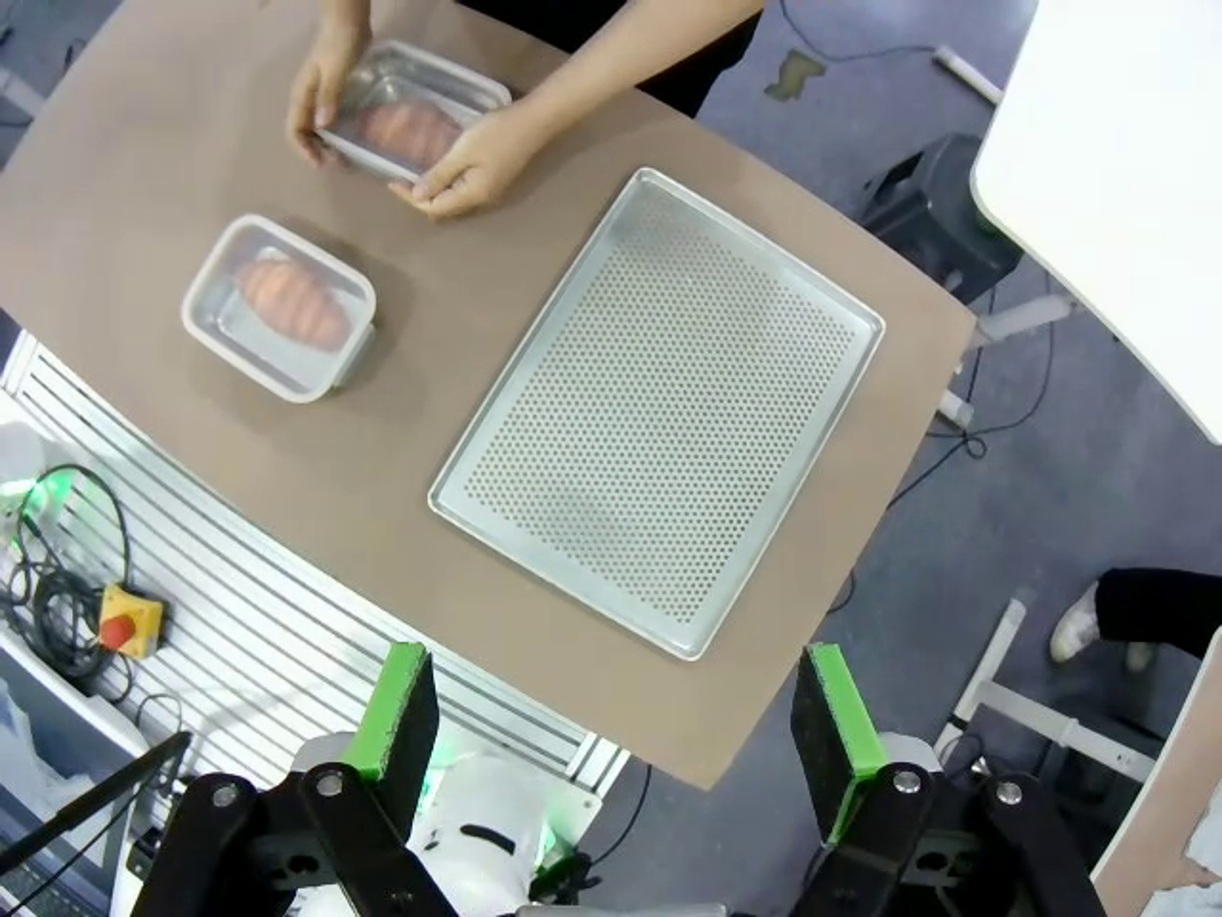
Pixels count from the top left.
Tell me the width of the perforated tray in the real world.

The perforated tray measures 307 mm across.

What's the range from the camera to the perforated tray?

In this image, the depth of the perforated tray is roughly 665 mm.

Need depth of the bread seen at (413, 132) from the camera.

The camera sees the bread seen at (413, 132) at a depth of 611 mm.

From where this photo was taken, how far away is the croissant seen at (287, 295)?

The croissant seen at (287, 295) sits 604 mm from the camera.

